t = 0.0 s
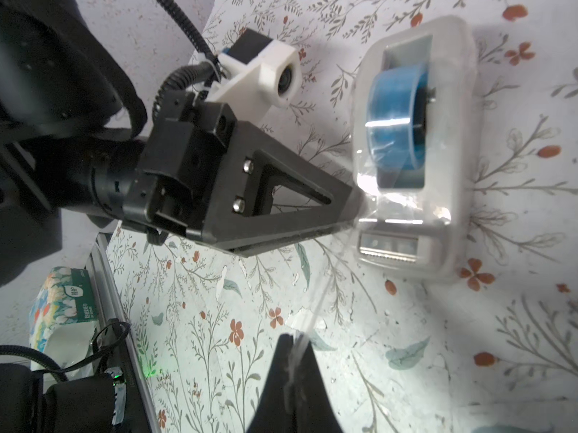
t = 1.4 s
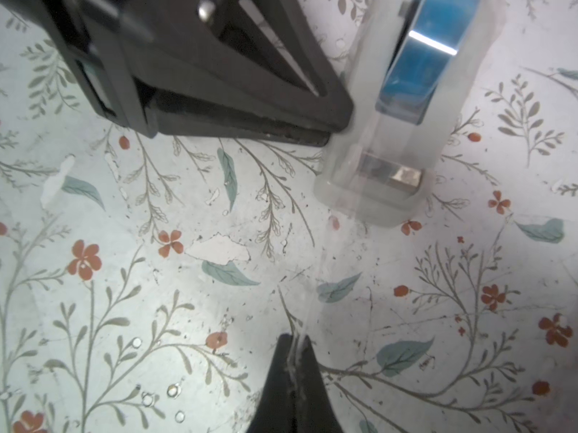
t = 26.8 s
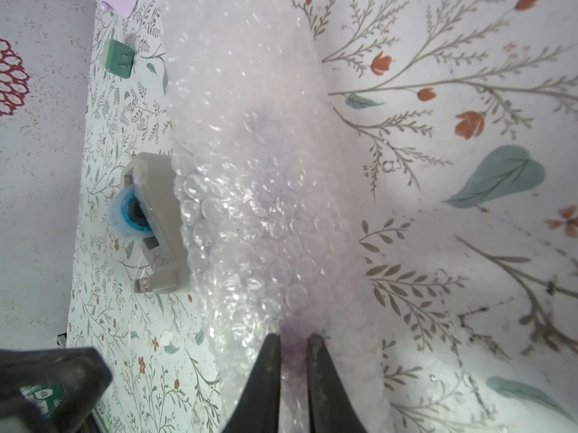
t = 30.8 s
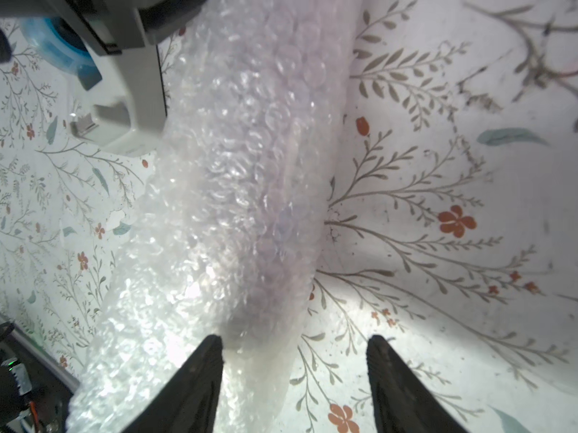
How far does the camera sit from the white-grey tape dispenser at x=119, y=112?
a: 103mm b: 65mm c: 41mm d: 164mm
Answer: d: 164mm
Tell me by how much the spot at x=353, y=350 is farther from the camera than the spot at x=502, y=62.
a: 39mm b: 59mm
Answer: a: 39mm
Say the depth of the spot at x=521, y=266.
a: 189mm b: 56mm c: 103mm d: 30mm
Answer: c: 103mm
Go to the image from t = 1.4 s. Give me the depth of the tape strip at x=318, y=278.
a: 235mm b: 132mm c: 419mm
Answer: b: 132mm
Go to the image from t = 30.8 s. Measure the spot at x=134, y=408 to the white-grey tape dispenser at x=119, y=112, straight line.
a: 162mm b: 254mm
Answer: a: 162mm
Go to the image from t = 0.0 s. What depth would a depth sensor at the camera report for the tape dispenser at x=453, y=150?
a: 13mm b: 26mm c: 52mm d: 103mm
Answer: d: 103mm
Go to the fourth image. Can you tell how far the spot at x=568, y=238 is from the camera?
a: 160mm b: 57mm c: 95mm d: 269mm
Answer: c: 95mm
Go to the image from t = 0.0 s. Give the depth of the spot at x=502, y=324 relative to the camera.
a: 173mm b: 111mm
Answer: b: 111mm
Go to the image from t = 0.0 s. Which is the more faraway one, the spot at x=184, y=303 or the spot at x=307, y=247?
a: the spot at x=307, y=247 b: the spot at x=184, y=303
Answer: b: the spot at x=184, y=303
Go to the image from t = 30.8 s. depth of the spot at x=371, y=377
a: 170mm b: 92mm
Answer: b: 92mm
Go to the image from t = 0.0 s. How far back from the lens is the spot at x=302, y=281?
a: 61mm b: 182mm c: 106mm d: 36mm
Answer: b: 182mm
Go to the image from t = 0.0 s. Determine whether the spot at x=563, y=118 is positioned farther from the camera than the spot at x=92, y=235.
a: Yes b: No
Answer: b: No
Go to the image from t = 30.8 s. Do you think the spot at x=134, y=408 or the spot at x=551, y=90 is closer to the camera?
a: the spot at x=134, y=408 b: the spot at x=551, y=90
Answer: b: the spot at x=551, y=90
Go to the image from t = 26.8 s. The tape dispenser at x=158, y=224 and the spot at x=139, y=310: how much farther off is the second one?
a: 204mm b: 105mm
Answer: b: 105mm
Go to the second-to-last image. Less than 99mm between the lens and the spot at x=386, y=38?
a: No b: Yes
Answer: a: No
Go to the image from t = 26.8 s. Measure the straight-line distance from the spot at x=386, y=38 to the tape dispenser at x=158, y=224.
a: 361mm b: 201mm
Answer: b: 201mm
